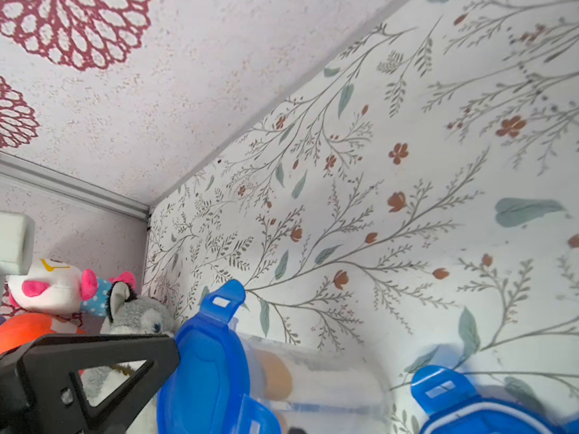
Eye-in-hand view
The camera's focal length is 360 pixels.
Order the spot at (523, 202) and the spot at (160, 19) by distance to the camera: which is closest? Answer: The nearer one is the spot at (523, 202).
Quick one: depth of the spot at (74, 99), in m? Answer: About 0.484 m.
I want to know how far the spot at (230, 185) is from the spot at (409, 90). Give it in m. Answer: 0.248 m
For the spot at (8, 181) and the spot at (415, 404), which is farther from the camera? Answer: The spot at (8, 181), I'd say.
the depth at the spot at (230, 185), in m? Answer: Roughly 0.504 m.
